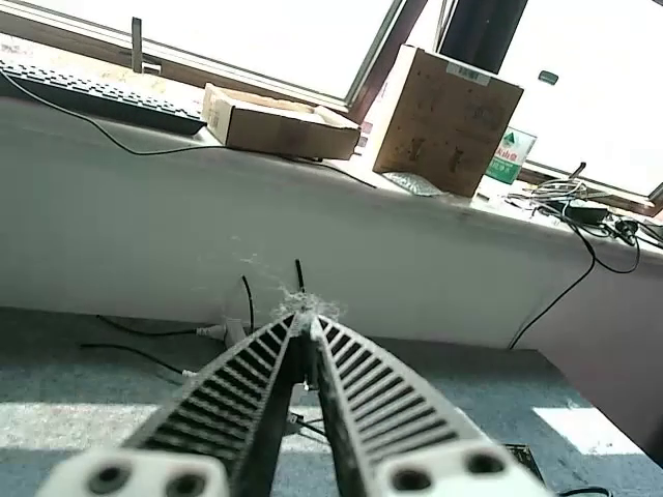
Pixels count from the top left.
1. Can you tell if the point at (560, 269) is closer to the camera than the white wall at (155, 206)? (yes/no)
No.
2. How long would a straight line from the keyboard at (93, 88) to the white wall at (155, 206) be? Measure in cm. Round it.
Approximately 13 cm.
3. What is the distance between the point at (449, 250) and the point at (341, 247), measured point to point? Measure in cm. Round it.
Straight line: 16 cm.
4. Measure how far the point at (167, 111) and the point at (431, 358) are from each other. Measure in cm. Round it.
Close to 47 cm.
5. The keyboard at (93, 88) or the point at (618, 312): which one is nearer the camera?
The keyboard at (93, 88), it seems.
6. Need depth of the point at (341, 247) from the camera. Measure in cm. Round it.
Estimated at 62 cm.
7. Is the point at (617, 150) at less than 80 cm from the camera? (yes/no)
No.
8. What's the distance to the point at (167, 111) from the camera position? Measure in cm. Round it.
It's about 49 cm away.
